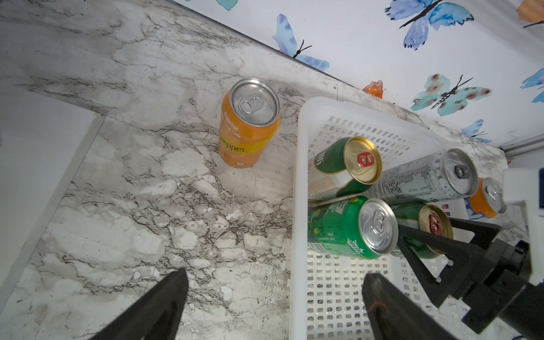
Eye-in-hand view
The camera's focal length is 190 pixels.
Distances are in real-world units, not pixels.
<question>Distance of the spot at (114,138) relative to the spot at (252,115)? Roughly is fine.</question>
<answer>19 centimetres</answer>
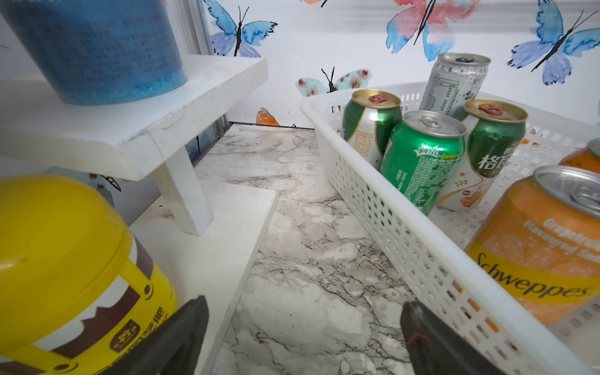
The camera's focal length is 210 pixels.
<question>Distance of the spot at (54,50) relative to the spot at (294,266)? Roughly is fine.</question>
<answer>21 centimetres</answer>
